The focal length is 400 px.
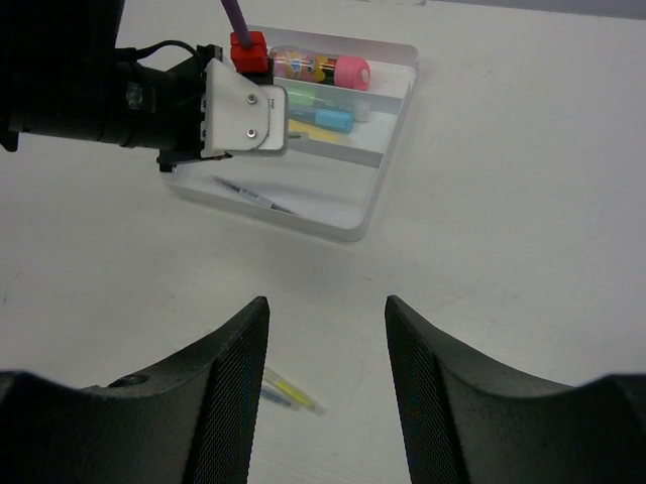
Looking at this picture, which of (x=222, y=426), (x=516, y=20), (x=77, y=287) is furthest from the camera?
(x=516, y=20)

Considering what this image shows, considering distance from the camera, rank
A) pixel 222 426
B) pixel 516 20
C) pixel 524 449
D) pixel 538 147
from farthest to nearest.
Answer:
pixel 516 20 → pixel 538 147 → pixel 222 426 → pixel 524 449

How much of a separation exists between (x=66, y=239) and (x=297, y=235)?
31.4 centimetres

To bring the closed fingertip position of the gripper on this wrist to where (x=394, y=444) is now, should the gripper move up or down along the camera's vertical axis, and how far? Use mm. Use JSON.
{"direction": "down", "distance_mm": 168}

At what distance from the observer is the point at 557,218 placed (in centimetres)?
42.6

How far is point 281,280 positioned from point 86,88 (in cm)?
26.8

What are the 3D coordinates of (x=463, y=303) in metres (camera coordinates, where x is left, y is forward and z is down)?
(-0.137, 0.410, 0.057)

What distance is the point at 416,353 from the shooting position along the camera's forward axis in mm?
98

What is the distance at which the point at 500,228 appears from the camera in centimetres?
43.2

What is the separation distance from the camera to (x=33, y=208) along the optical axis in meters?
0.55

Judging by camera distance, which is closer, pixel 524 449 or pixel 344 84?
pixel 524 449

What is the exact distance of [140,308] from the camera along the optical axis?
46.6 cm

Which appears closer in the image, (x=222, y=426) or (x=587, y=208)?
(x=222, y=426)

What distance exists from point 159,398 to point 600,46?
631mm

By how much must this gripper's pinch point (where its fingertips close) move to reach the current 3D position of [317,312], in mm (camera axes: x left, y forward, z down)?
(13, 281, 51)

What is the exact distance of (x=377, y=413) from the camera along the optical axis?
0.39 m

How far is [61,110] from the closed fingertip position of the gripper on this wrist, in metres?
0.21

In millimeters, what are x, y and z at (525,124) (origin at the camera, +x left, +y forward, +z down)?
(-233, 471, -148)

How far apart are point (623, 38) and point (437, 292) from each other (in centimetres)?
40.8

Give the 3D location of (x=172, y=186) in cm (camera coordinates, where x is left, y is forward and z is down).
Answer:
(19.8, 49.2, -7.8)

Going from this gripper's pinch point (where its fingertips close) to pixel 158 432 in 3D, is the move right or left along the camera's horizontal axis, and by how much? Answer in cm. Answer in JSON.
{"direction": "left", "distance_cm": 2.2}

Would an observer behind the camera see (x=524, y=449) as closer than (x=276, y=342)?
Yes

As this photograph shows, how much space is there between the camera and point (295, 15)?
598 mm

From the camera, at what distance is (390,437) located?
14.83 inches

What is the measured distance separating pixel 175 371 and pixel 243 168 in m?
0.46

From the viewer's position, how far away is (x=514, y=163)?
0.46m

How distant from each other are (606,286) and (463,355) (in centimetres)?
38.9
